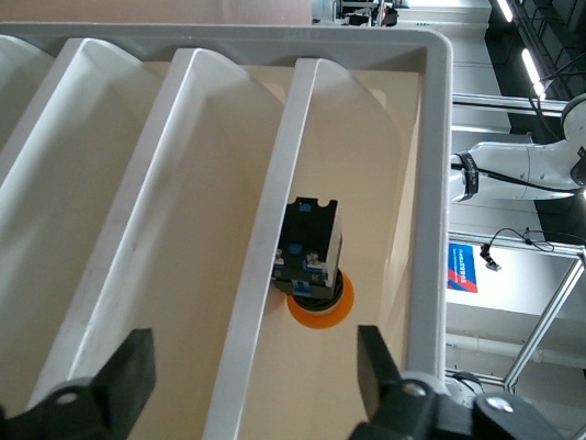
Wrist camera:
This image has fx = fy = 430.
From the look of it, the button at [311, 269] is 0.18m from the camera.
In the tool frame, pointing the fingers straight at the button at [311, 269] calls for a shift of 0.02m to the right and 0.02m up.
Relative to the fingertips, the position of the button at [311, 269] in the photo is higher.
